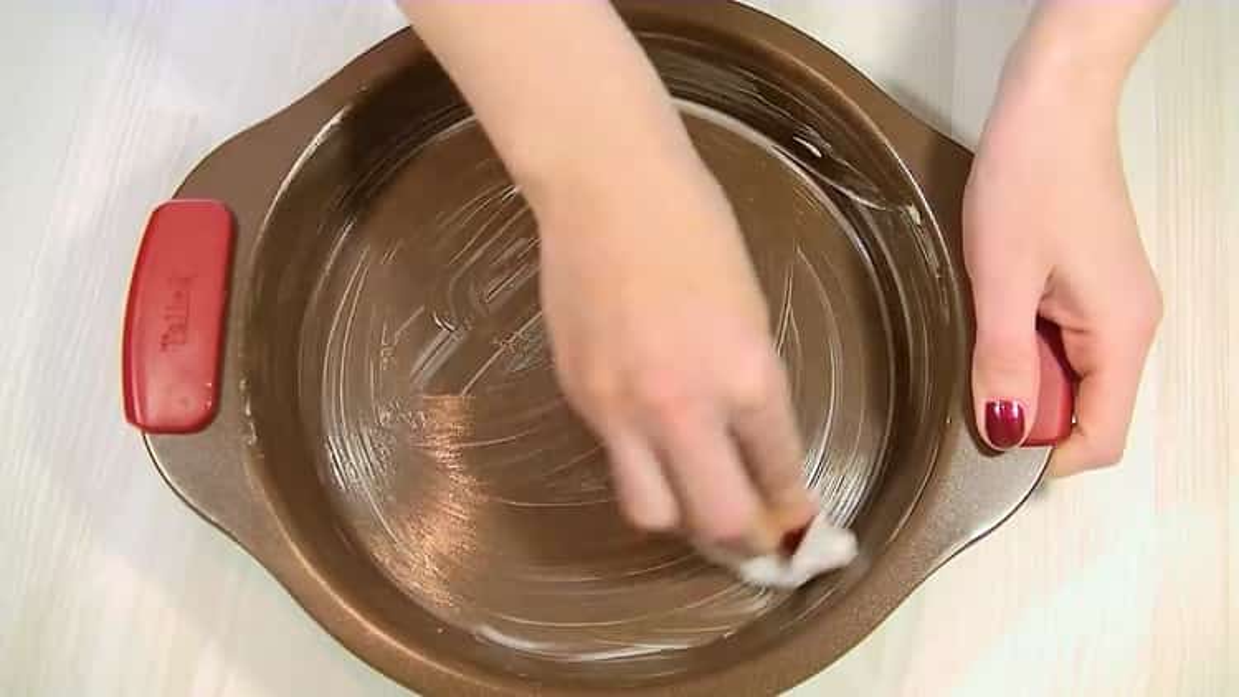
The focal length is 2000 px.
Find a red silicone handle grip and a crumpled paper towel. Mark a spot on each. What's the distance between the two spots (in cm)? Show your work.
Red silicone handle grip: at (177, 317), depth ~ 69.5 cm
Crumpled paper towel: at (795, 565), depth ~ 72.8 cm
Offset in the image plane ~ 23.6 cm
Depth offset = 72.8 - 69.5 = 3.3 cm
Straight-line distance = sqrt(offset in the image plane**2 + depth offset**2) = sqrt(23.6**2 + 3.3**2) = 23.8 cm
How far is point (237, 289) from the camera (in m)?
0.71
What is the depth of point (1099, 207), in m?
0.68
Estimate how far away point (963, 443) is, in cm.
69.4
